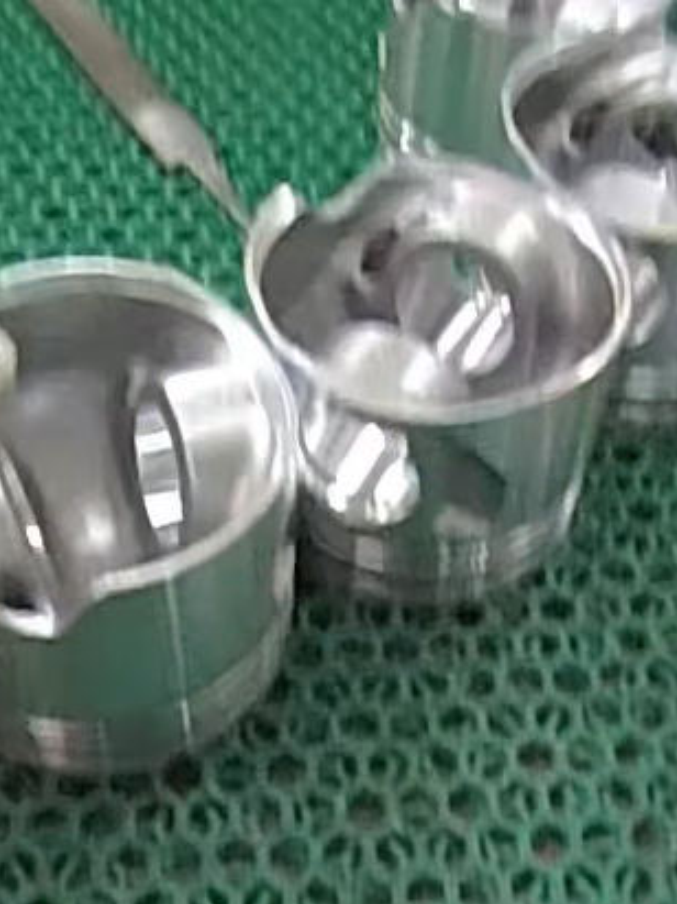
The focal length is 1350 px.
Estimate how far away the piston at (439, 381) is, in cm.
33.9
